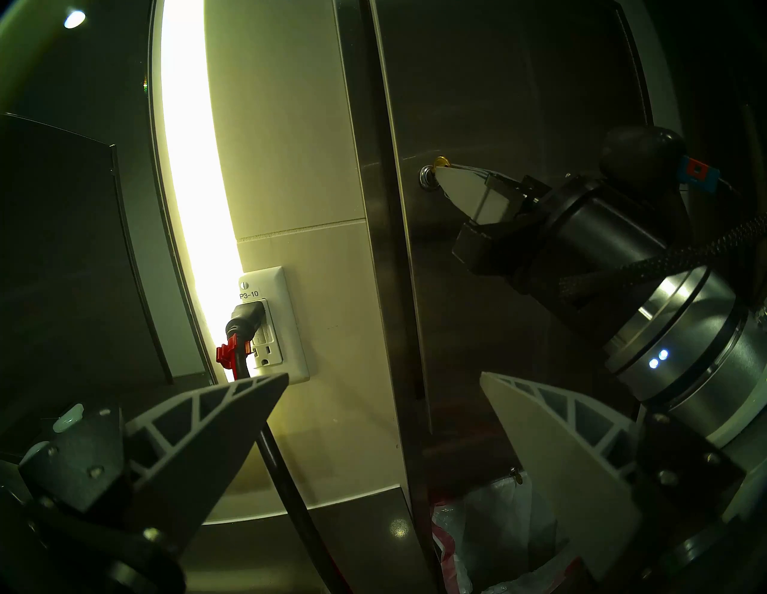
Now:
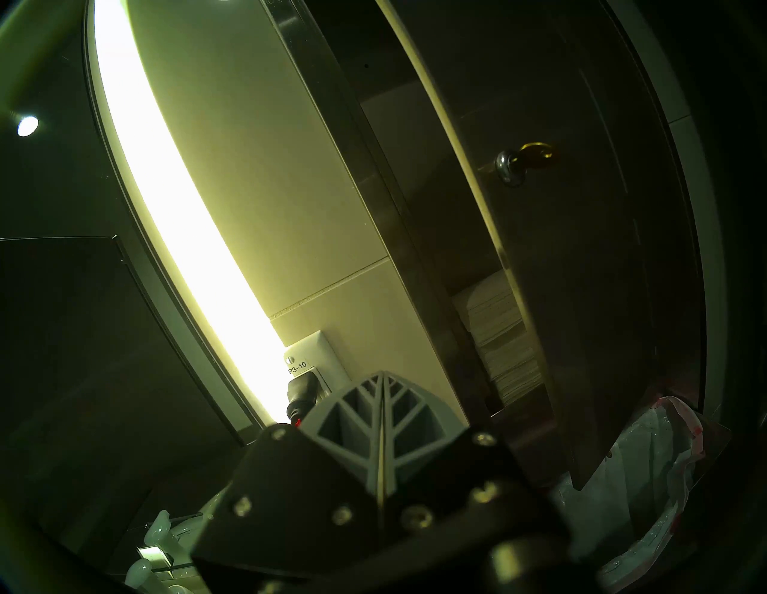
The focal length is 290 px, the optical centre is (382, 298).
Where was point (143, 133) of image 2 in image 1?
[182, 39]
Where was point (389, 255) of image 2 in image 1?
[366, 217]
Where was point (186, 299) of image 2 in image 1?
[166, 190]
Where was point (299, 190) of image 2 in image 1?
[303, 130]
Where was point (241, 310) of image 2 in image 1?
[213, 224]
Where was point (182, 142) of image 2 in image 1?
[213, 57]
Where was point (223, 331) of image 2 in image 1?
[190, 235]
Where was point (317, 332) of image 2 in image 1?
[277, 267]
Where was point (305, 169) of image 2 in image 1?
[314, 113]
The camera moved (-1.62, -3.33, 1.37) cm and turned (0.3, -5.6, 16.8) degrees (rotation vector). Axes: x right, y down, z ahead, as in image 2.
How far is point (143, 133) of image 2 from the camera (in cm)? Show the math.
Match in image 1: (182, 39)
Lens distortion: too large to triangulate
Estimated depth: about 20.5 cm
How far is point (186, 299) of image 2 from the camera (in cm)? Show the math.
Match in image 1: (166, 190)
Lens distortion: too large to triangulate
Estimated depth: about 19.7 cm
